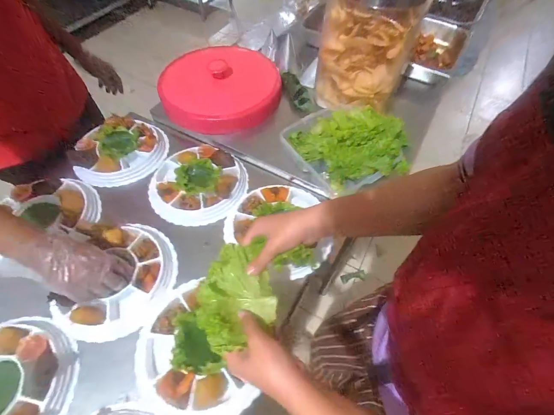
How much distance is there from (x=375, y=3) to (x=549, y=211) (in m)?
0.517

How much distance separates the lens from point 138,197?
0.687 metres

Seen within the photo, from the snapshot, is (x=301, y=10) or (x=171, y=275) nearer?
(x=171, y=275)

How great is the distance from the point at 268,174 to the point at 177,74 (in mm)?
362

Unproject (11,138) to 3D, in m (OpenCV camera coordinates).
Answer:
(-0.672, -0.175, 0.725)

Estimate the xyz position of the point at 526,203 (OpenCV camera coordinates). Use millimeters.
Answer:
(267, -5, 306)

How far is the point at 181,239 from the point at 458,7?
1420mm

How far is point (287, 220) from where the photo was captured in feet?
1.270

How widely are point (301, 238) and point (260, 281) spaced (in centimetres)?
8.4

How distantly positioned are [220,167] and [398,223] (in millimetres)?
444

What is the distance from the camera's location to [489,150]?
318 mm

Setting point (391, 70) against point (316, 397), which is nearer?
point (316, 397)

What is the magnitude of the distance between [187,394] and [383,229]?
0.376 metres

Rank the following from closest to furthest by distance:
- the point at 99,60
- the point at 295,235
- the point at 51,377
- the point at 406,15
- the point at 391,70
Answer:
the point at 295,235 < the point at 51,377 < the point at 406,15 < the point at 391,70 < the point at 99,60

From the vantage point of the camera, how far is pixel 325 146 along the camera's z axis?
0.616 meters

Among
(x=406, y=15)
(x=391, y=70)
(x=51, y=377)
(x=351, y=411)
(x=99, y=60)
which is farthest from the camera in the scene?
(x=99, y=60)

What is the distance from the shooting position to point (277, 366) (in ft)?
1.018

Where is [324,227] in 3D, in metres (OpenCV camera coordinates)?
(0.064, 0.027, 0.383)

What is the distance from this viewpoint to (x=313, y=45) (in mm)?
1011

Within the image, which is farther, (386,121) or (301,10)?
(301,10)

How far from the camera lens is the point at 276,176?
0.711 metres

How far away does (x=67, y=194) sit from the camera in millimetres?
657

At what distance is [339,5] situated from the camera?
617 millimetres
